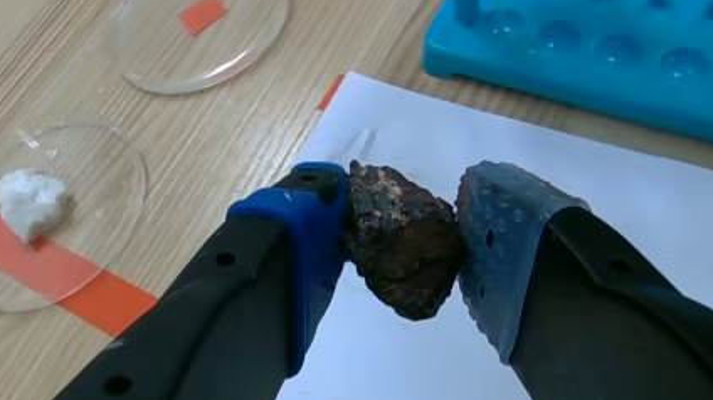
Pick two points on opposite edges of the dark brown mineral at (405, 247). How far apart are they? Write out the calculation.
Physical size ≈ 2.6 cm
Opposite edges: (350, 213), (454, 277)
Size in the image = √((454 - 350)² + (277 - 213)²) = 122 px
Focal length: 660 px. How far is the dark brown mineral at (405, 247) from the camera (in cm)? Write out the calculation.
Distance = focal length × physical size / size in the image = 660 × 2.6 / 122 = 14.1 cm
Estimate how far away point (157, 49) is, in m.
0.312
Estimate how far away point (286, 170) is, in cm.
25.9
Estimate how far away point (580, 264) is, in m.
0.099
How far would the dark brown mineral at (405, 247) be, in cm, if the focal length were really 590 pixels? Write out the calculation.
Distance = focal length × physical size / size in the image = 590 × 2.6 / 122 = 12.6 cm
